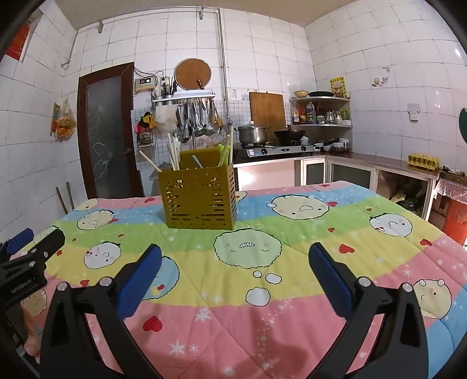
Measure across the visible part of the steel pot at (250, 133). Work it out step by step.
Real span: about 23.4 cm
Opposite edges: (239, 133), (266, 131)
Apparent span = sqrt((266 - 239)^2 + (133 - 131)^2) = 27 px
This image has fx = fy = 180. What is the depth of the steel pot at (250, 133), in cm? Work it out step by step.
Depth = focal length * real span / apparent span = 180 * 23.4 / 27 = 156.0 cm
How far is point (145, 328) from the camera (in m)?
0.138
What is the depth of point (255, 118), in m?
1.807
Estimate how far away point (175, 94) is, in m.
1.443
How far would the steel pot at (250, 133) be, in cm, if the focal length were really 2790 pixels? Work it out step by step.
Depth = focal length * real span / apparent span = 2790 * 23.4 / 27 = 2418.0 cm
